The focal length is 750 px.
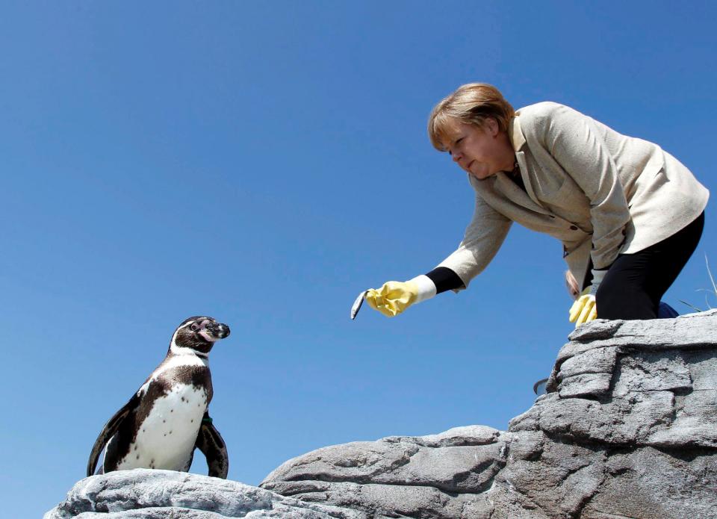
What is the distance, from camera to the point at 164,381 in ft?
12.1

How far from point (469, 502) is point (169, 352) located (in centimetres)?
185

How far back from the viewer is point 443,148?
12.9 ft

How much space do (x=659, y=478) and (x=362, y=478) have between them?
1.13m

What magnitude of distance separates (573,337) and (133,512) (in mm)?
1875

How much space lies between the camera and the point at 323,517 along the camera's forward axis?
2.67 m

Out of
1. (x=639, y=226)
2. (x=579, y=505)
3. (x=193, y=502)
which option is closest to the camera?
(x=193, y=502)

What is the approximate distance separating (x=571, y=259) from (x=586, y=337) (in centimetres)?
97

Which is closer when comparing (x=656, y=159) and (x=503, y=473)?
(x=503, y=473)

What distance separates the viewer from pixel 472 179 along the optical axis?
414 cm

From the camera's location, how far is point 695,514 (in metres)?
2.71

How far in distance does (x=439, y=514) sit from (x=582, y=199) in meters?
1.71

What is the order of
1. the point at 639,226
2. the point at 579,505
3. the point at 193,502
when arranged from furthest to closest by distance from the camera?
the point at 639,226, the point at 579,505, the point at 193,502

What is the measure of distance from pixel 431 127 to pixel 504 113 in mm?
373

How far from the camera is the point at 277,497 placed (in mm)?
2596

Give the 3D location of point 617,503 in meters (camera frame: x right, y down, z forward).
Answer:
(0.97, 0.91, 2.81)

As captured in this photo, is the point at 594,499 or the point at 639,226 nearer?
the point at 594,499

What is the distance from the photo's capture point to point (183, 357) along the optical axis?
3848 millimetres

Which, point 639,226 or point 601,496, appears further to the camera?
point 639,226

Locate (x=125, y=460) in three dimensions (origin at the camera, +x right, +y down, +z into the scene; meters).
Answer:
(-1.12, 0.97, 3.63)

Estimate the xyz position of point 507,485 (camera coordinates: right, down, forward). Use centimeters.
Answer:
(60, 92, 304)

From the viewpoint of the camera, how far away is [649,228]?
348 centimetres

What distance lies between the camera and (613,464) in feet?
9.40
